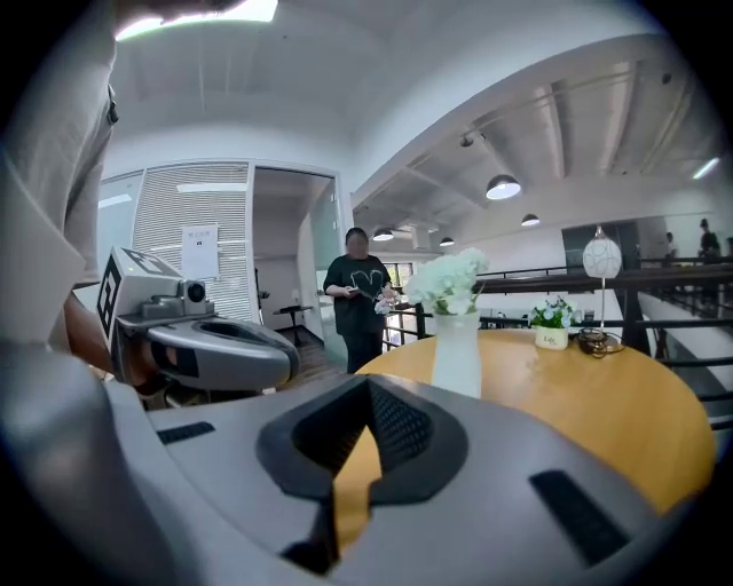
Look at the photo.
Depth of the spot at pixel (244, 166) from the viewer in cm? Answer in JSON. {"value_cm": 118}
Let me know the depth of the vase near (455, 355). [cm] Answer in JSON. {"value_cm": 23}
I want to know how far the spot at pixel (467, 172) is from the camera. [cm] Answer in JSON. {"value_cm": 308}
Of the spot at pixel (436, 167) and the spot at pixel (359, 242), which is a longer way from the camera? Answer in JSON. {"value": "spot at pixel (436, 167)"}
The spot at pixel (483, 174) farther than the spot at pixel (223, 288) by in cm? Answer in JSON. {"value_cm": 194}
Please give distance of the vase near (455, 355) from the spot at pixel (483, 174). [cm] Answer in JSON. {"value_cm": 471}
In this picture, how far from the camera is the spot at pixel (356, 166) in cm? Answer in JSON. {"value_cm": 170}
